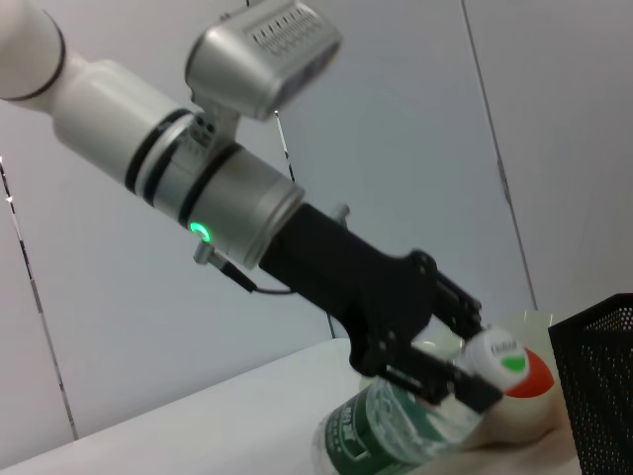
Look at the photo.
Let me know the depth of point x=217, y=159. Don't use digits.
Thirty-two centimetres.
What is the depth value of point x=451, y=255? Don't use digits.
Seventy-three centimetres.
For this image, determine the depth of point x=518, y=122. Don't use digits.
Sixty-one centimetres.
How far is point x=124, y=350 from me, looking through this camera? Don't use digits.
Eighty-three centimetres.
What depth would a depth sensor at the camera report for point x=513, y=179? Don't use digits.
Sixty-three centimetres.
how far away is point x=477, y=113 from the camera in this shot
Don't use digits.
Sixty-five centimetres.
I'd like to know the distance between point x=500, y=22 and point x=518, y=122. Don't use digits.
Ten centimetres.
